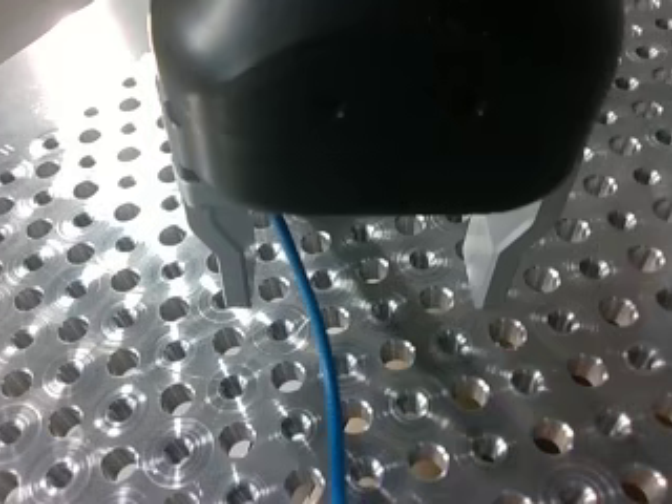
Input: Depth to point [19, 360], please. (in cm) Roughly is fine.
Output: Roughly 17 cm from the viewpoint.
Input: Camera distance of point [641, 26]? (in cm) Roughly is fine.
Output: 24 cm from the camera.
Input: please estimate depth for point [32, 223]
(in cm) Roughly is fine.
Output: Its depth is about 20 cm.
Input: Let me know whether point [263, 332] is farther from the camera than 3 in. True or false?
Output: true
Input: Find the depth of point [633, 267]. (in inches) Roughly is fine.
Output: 7 in.
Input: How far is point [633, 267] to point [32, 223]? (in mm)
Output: Roughly 180 mm in a straight line.
